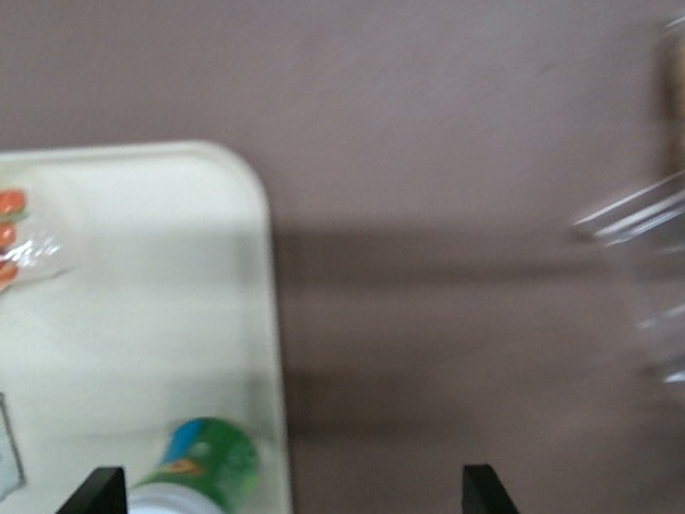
What's the distance from my viewpoint to the surface at <0, 68> in centimeters? Roughly is fine. Don't use digits.
Twenty-eight centimetres.

From the camera, how far is the surface at <204, 230> in centimeters? Roughly is fine. Don't use digits.
Twenty-eight centimetres.

how far away is the surface at <643, 361> from the camera in this shot
Measure in centimeters. Roughly is fine. Don't use digits.
Twenty-eight centimetres.

The surface at <138, 5> is how far from the camera in centimeters? Roughly is fine. Don't use digits.
Twenty-seven centimetres.

Which is the more distant of the surface at <53, 271> and the surface at <78, 505>?
The surface at <53, 271>.

the depth at the surface at <652, 504> in centimeters? Roughly is fine. Don't use digits.
Thirty centimetres.

